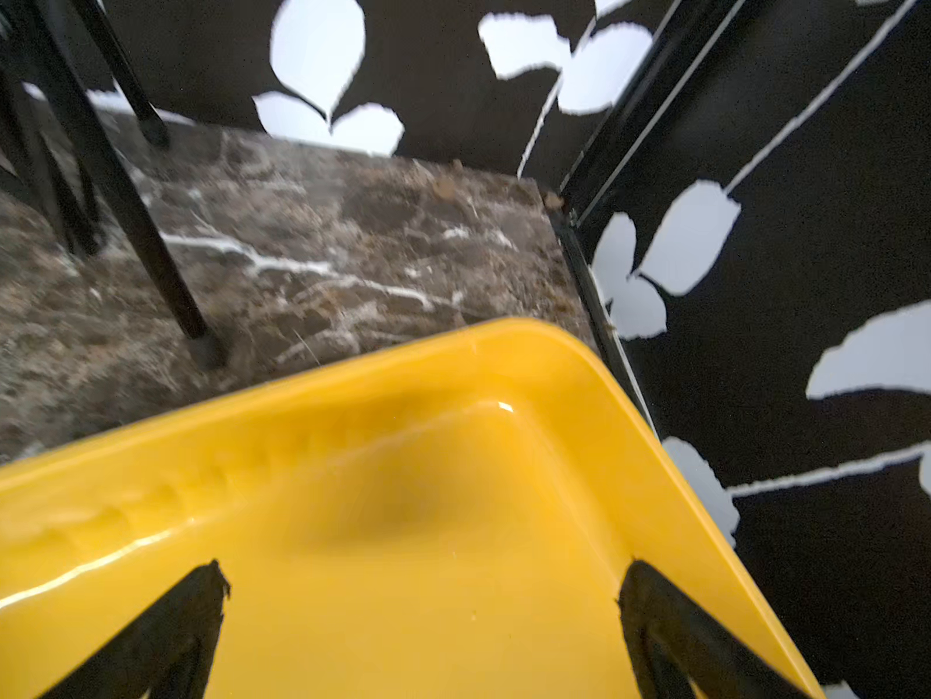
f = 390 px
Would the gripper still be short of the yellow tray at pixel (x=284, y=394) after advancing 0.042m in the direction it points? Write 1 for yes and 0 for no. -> 1
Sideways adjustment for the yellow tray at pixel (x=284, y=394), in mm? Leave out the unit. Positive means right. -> -57
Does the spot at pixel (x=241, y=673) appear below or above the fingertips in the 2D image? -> below
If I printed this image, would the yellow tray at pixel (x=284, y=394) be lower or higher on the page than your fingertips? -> higher
